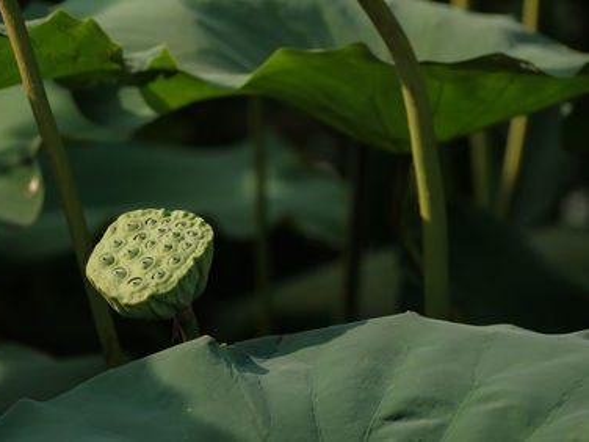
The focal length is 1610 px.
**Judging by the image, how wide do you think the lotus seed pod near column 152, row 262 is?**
0.3 ft

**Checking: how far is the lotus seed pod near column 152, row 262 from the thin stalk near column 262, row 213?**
2.2 ft

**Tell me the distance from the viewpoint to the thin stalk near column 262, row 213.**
5.7 ft

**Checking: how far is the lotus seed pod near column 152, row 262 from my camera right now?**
3.5 ft

